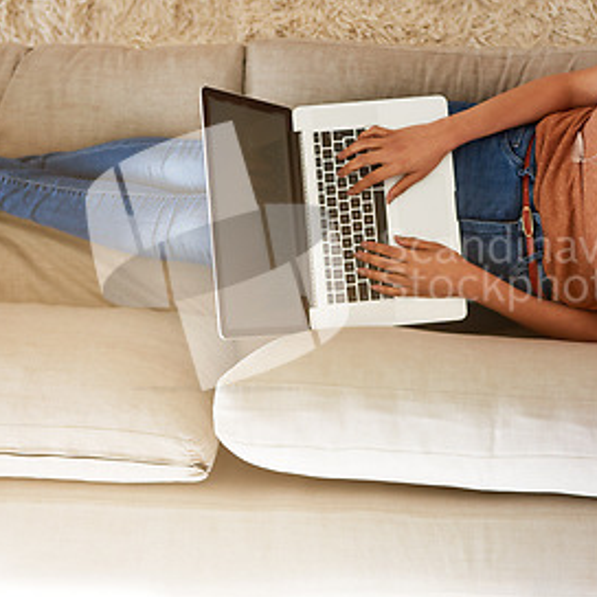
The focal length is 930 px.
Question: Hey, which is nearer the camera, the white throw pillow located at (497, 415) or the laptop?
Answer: the white throw pillow

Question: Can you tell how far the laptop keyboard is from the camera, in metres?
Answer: about 1.26 m

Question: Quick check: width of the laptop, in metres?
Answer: about 0.42 m

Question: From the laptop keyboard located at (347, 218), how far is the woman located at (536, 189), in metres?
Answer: about 0.26 m

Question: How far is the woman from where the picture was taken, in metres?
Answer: about 1.26 m

